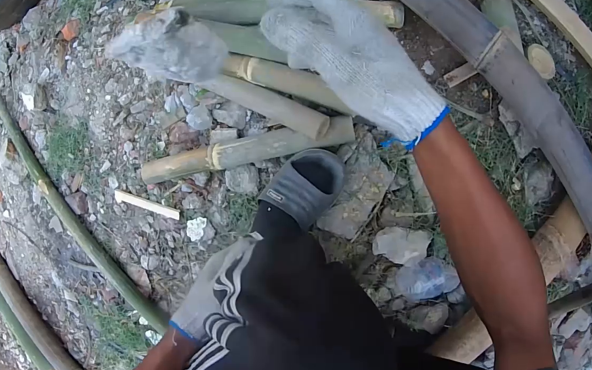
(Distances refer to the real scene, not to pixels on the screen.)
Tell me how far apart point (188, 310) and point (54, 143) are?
2.030ft

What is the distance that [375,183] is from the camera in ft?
1.810

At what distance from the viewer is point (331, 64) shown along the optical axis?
21.0cm

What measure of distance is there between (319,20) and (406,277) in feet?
1.554

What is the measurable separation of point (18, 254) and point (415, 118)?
3.530ft

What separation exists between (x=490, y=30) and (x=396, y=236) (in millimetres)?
359

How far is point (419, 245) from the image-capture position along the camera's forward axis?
1.816ft

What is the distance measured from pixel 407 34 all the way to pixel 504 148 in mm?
273

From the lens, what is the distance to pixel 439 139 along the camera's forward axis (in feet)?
0.753

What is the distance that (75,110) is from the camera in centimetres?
65.3

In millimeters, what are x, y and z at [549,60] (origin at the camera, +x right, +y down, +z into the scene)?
(495, -233, 446)

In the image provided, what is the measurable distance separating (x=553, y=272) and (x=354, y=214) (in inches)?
15.82

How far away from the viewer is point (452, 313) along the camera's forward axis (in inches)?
21.18

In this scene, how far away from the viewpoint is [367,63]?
21.3 cm

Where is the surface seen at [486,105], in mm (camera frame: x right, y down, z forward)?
(360, -146, 519)

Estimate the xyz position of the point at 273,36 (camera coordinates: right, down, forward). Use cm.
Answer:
(-1.4, -10.0, 20.4)

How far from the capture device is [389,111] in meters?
0.230

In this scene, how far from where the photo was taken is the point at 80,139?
65.4cm
